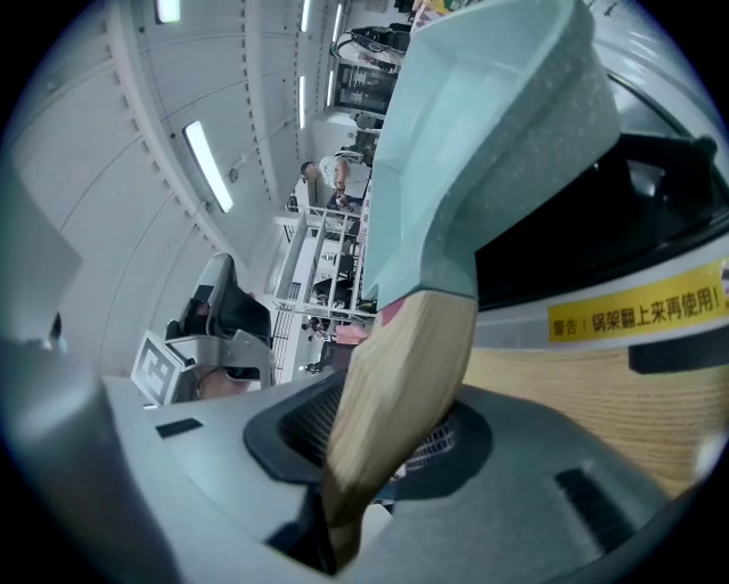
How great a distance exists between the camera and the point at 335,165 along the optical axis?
179.3cm

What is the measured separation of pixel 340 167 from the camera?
1745 mm

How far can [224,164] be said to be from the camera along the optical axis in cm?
185.8

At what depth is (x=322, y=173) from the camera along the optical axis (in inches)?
75.48

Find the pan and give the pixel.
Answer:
[478,147]

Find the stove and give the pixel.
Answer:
[615, 319]

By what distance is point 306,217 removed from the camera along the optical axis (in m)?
3.668

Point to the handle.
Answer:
(403,375)

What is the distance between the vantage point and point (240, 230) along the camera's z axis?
2815 millimetres
